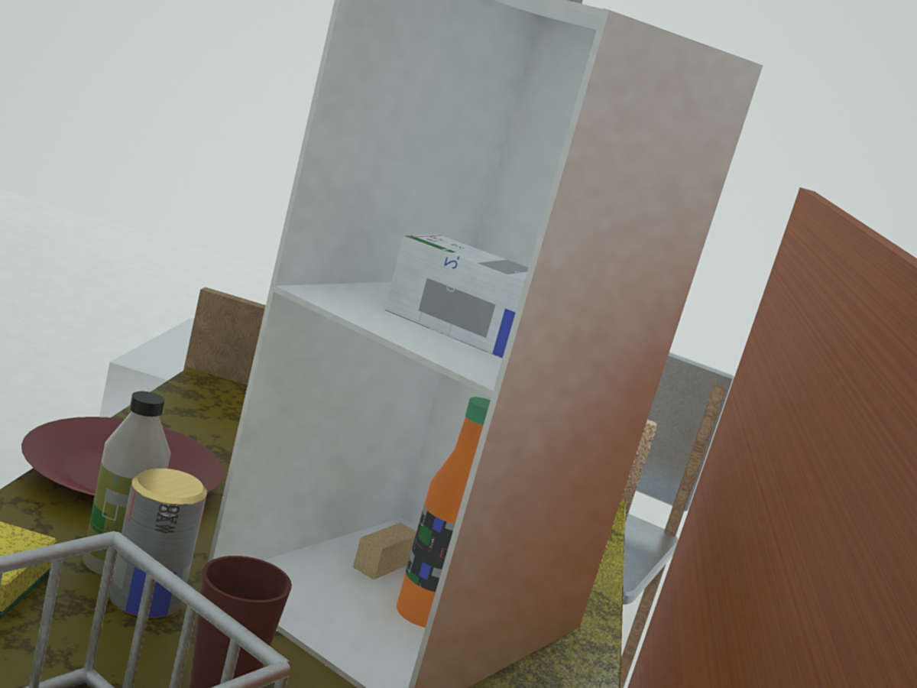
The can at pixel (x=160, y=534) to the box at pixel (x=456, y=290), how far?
Approx. 336 millimetres

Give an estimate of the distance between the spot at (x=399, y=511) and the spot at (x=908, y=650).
Approx. 762 millimetres

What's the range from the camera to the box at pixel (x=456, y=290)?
Approx. 1014 millimetres

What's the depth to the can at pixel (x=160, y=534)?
Approx. 997 millimetres

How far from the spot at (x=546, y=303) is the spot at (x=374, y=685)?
Approx. 378 millimetres

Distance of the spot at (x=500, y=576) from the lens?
Approx. 1023 millimetres

